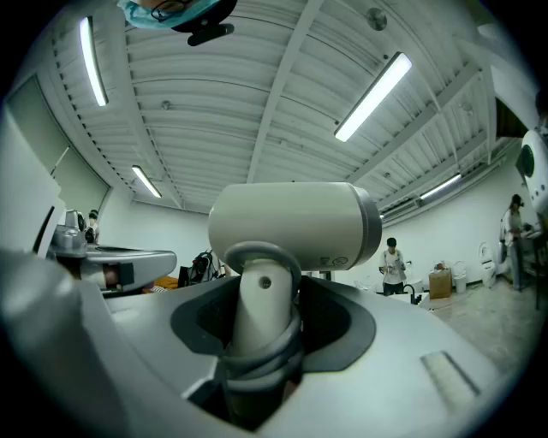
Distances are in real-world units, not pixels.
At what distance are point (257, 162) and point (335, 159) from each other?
1.412 m

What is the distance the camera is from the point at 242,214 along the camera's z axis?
88mm

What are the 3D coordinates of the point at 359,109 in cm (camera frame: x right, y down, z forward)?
(91.9, -113.1, 101.5)

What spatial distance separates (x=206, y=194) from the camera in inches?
133.06

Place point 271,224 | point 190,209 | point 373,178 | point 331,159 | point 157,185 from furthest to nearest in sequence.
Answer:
point 190,209 > point 157,185 > point 373,178 > point 331,159 > point 271,224

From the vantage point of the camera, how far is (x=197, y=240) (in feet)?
12.514

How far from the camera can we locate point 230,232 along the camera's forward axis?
87 mm

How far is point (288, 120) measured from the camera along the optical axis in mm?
1544

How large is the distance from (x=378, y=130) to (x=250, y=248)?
8.237 feet

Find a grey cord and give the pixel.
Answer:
(258, 356)

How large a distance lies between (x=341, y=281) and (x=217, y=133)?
20.391 feet

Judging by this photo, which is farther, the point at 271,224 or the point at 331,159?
the point at 331,159

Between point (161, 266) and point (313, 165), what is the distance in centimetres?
256.7

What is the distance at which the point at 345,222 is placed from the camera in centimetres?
8.0

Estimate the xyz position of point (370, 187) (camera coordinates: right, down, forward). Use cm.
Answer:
(241.2, -66.9, 277.4)

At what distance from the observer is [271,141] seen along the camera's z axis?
187.3cm

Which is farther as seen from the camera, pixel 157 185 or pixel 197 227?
pixel 197 227

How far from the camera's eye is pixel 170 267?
0.149 metres
